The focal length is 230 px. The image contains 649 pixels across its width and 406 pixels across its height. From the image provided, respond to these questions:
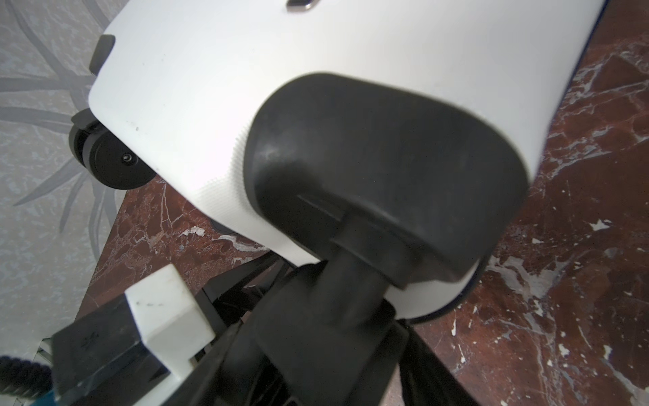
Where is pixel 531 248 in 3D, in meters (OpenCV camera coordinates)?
(0.212, 0.040, 0.224)

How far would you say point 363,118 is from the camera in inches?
2.51

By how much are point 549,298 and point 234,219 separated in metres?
0.28

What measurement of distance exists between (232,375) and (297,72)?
9.9 centimetres

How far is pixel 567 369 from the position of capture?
19.3 cm

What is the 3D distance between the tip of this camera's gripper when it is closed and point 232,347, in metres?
0.03

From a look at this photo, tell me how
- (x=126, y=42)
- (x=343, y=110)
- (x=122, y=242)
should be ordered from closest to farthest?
1. (x=343, y=110)
2. (x=126, y=42)
3. (x=122, y=242)

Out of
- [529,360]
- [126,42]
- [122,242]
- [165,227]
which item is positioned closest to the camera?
[126,42]

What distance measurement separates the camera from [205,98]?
0.10 m

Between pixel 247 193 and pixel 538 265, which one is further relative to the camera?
pixel 538 265

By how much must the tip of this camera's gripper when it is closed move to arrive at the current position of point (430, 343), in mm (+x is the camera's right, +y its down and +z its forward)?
(116, 79, 135)

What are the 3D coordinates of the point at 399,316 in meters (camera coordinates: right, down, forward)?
(0.043, 0.054, 0.118)

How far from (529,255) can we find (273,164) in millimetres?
274

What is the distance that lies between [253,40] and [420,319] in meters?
0.15

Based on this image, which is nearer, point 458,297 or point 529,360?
point 458,297

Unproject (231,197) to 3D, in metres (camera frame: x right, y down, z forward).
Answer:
(-0.033, -0.003, 0.091)

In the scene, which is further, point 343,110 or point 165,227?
point 165,227

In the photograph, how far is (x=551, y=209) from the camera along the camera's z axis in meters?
0.23

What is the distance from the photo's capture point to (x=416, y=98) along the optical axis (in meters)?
0.06

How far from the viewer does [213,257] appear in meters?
0.35

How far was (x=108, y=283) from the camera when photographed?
0.41 metres

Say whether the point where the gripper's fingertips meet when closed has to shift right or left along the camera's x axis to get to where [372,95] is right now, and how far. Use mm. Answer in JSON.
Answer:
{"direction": "right", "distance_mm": 17}

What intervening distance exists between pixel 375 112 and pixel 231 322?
16.8 centimetres

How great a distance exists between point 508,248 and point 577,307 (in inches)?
2.50

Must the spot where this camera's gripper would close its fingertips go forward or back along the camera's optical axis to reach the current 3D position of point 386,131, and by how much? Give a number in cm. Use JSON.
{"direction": "back", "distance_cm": 3.3}

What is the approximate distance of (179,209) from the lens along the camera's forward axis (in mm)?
404

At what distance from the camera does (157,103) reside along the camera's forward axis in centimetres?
12.5
